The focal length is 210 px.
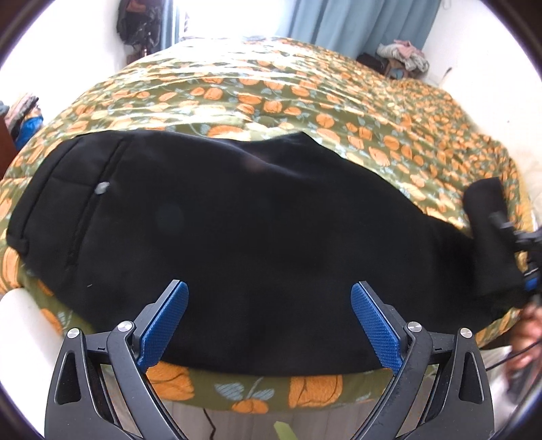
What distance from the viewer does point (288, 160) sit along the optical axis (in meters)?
0.22

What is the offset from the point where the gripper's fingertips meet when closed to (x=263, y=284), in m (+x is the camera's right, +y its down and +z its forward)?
(-0.003, 0.009, 0.017)

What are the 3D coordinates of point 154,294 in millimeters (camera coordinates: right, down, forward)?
(-78, 48, 122)

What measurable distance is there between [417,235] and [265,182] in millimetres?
200

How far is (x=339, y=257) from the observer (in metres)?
0.17

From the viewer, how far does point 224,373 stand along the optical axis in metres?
0.12

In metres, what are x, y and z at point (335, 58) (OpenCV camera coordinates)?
(0.430, -1.065, 0.974)

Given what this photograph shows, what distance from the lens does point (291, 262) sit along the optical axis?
0.16 m

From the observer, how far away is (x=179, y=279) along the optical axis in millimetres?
133

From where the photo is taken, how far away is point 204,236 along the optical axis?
0.16 meters

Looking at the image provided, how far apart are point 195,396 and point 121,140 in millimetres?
232

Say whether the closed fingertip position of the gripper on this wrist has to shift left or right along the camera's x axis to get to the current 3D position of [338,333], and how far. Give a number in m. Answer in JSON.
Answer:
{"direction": "right", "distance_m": 0.054}

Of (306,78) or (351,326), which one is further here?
(306,78)

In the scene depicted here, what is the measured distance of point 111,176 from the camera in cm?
13.7

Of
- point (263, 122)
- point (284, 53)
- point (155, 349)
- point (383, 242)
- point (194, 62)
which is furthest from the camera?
point (284, 53)

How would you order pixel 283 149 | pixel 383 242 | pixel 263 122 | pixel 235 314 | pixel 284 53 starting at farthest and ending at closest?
1. pixel 284 53
2. pixel 263 122
3. pixel 283 149
4. pixel 383 242
5. pixel 235 314

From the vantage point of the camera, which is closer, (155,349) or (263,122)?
(155,349)

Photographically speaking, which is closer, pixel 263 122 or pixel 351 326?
pixel 351 326

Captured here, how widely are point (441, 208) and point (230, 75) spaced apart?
0.52 metres

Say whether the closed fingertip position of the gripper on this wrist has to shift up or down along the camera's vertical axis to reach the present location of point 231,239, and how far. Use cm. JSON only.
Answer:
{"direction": "up", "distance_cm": 2.3}

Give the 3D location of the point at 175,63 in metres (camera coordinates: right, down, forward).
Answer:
(-0.288, -0.498, 0.456)

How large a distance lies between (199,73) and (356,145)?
38.0 cm

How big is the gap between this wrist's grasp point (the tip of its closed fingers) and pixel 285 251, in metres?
0.04

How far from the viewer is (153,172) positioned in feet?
0.51

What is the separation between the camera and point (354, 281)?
0.540 ft

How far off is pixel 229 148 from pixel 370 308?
178 millimetres

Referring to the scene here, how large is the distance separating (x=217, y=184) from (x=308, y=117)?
262mm
